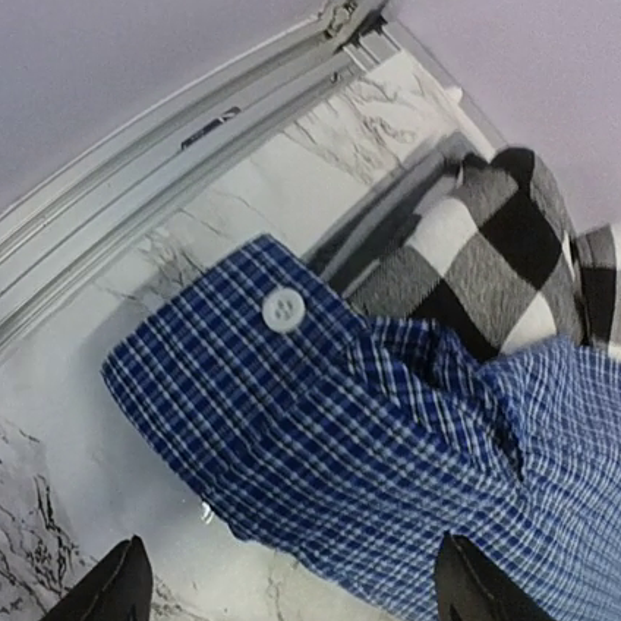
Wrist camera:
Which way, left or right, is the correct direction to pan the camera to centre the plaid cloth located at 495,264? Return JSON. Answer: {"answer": "right"}
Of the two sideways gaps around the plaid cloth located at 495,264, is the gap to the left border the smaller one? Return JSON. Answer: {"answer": "no"}
